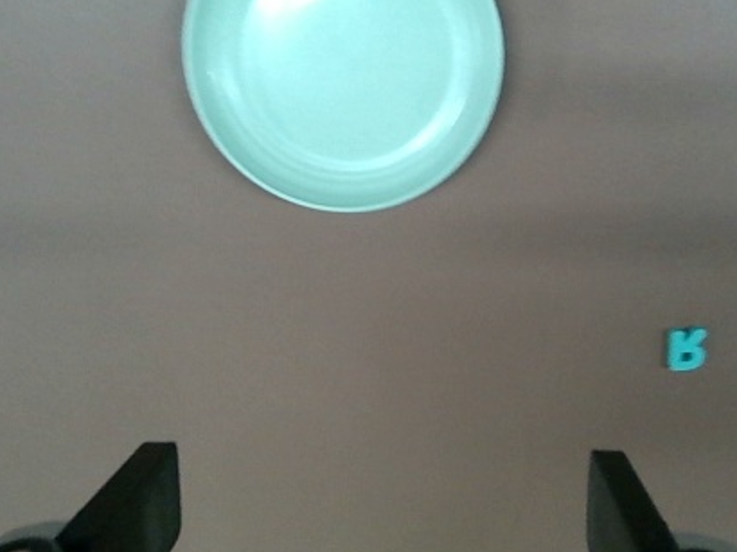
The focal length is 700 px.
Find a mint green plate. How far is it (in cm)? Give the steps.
Location: (344, 27)
Edge pixels: (184, 50), (502, 50)
Span in the image = 502 − 184 = 318 px
Physical span ≈ 20.0 cm
Distance from the camera = focal length × physical span ÷ span in the image = 700 × 20.0 ÷ 318 = 44.0 cm
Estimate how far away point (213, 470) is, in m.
0.548
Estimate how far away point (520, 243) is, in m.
0.507
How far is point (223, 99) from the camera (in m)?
0.456
